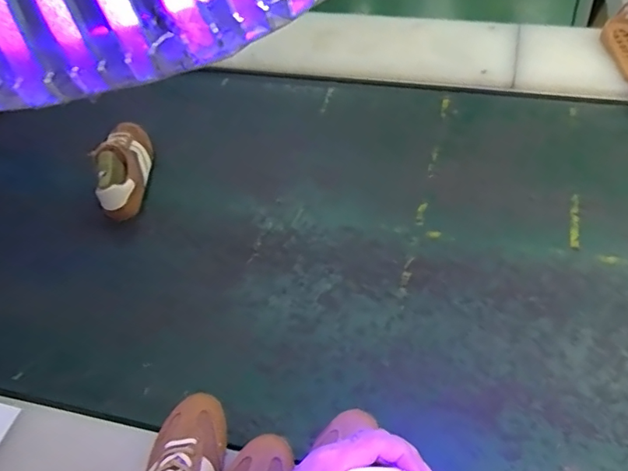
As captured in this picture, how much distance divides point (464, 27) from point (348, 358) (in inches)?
33.39

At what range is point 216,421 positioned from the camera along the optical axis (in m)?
0.65

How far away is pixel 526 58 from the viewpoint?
3.593 ft

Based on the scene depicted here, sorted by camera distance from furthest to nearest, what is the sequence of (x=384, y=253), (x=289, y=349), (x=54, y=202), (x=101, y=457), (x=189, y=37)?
(x=54, y=202) → (x=384, y=253) → (x=289, y=349) → (x=101, y=457) → (x=189, y=37)

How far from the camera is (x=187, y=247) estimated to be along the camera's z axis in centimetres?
98.7

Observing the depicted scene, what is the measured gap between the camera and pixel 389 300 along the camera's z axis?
82.4 centimetres

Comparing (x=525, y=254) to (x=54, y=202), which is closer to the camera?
(x=525, y=254)

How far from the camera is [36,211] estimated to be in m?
1.08

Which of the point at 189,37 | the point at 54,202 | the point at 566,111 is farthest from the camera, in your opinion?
the point at 54,202

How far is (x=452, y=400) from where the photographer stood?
69.5 centimetres

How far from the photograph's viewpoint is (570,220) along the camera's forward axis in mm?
858

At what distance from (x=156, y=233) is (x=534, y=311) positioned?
711mm

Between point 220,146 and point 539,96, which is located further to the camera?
point 220,146

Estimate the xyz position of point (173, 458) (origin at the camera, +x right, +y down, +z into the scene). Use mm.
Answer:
(-158, 255, 607)

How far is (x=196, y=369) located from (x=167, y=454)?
0.21 metres

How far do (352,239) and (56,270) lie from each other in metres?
0.54

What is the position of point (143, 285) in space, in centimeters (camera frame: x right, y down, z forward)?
(-29.6, 8.8, 94.4)

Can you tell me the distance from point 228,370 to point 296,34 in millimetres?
779

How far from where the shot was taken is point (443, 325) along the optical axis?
77.6cm

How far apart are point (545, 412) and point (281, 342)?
0.40 meters

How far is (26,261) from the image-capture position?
1009mm

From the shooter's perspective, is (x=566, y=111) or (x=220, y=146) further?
(x=220, y=146)

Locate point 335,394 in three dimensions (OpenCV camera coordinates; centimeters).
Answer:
(3.2, 22.5, 72.3)
